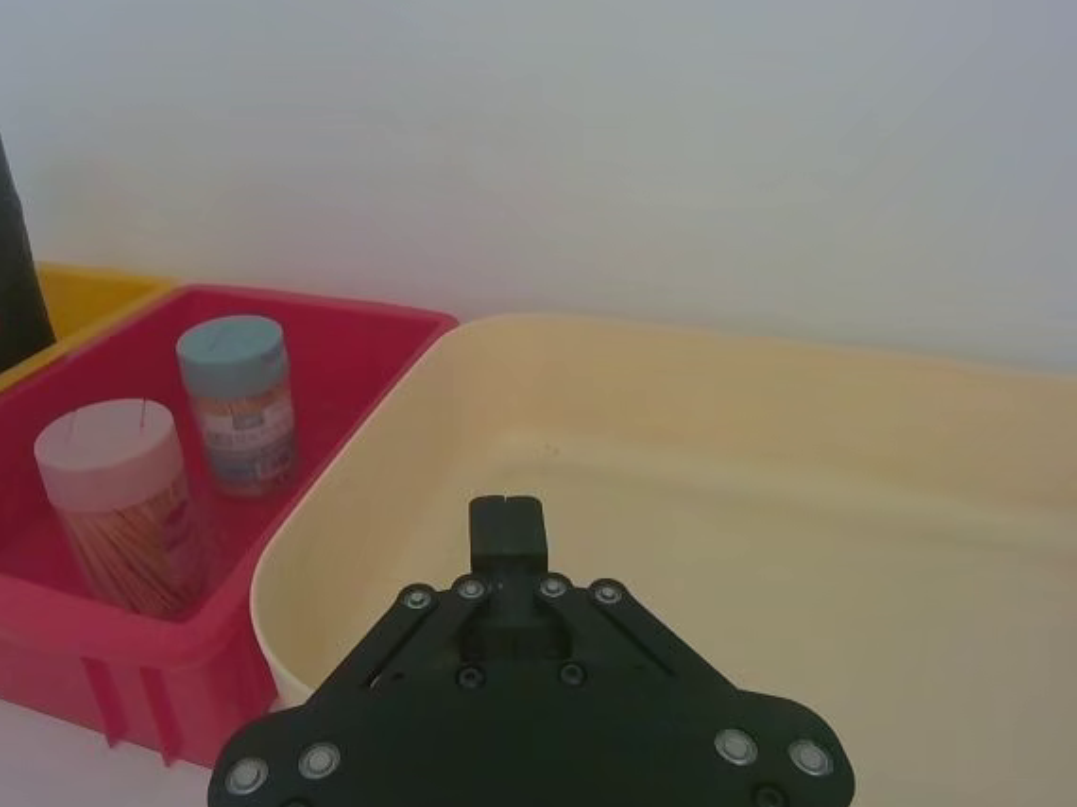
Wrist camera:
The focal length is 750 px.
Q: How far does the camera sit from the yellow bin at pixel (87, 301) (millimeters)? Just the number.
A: 462
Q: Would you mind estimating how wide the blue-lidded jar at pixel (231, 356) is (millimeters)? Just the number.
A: 44
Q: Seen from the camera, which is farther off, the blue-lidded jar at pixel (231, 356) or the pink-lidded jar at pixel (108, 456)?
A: blue-lidded jar
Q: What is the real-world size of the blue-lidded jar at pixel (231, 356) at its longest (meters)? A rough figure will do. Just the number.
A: 0.09
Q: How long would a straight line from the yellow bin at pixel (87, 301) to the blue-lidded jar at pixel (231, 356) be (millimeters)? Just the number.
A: 188
